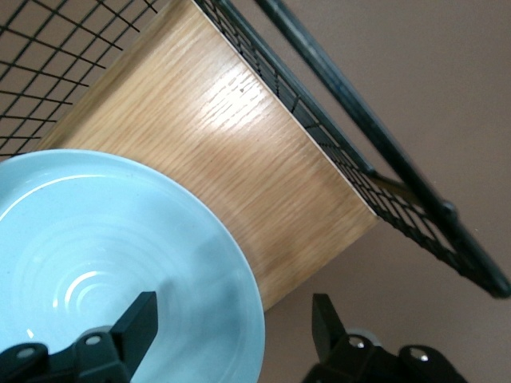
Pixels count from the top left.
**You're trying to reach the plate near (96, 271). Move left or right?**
Left.

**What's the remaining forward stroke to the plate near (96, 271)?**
Approx. 11 mm.

